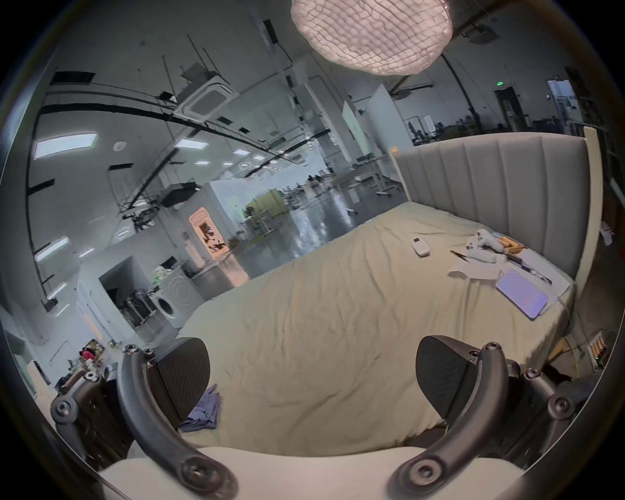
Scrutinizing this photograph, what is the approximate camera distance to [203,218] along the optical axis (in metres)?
7.18

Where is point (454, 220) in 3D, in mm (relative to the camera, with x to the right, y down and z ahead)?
(649, -135, 676)

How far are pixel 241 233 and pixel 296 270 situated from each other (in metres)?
6.55

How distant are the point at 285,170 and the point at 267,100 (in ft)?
10.92

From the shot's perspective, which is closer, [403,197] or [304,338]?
[304,338]

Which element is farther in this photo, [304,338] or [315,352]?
[304,338]

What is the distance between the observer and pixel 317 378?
41.7cm

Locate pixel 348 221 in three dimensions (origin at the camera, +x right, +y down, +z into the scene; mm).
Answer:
(618, -487, 3116)

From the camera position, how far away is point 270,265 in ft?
10.36

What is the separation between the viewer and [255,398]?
415mm

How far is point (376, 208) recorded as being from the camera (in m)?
2.99

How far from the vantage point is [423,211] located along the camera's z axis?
0.91 meters

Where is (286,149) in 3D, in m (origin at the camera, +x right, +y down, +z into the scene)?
(-1.208, -4.574, 7.564)

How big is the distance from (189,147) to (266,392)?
217.10 inches

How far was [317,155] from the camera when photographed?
7409 mm

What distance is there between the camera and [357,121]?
3193 mm

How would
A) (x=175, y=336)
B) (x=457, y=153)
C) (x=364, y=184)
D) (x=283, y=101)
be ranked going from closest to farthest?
(x=457, y=153) < (x=175, y=336) < (x=364, y=184) < (x=283, y=101)

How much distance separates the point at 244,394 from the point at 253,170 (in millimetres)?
8615

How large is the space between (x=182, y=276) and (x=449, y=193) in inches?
137.03

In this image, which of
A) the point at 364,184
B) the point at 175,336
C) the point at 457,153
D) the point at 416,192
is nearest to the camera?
the point at 457,153

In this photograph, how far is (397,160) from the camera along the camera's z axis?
1.02 meters

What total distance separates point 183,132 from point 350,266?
670.1 cm

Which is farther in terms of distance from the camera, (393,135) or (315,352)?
(393,135)
